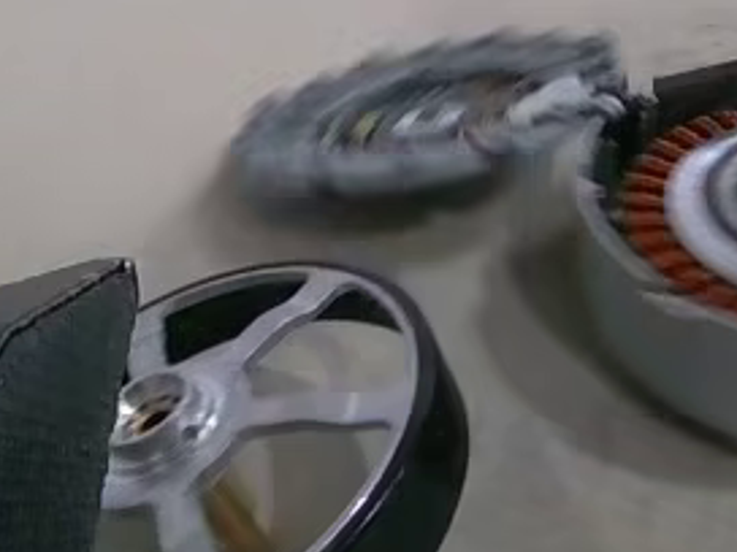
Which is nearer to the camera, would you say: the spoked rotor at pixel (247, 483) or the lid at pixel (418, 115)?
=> The spoked rotor
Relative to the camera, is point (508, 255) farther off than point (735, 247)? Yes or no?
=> Yes
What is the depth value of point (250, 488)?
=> Around 165 millimetres
